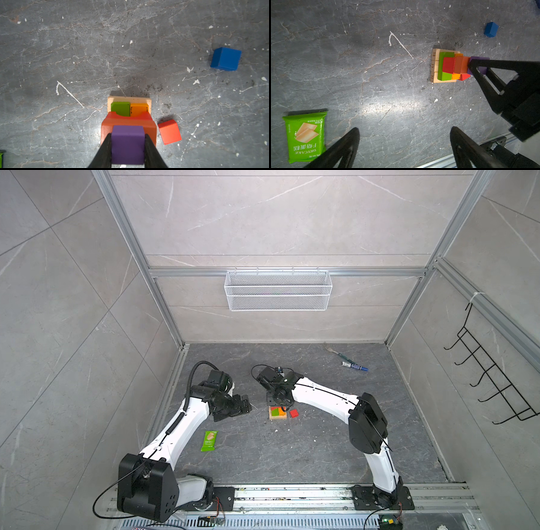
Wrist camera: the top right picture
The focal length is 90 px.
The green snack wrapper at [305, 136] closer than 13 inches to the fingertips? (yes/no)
yes
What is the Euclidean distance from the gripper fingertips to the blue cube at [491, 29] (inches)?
13.6
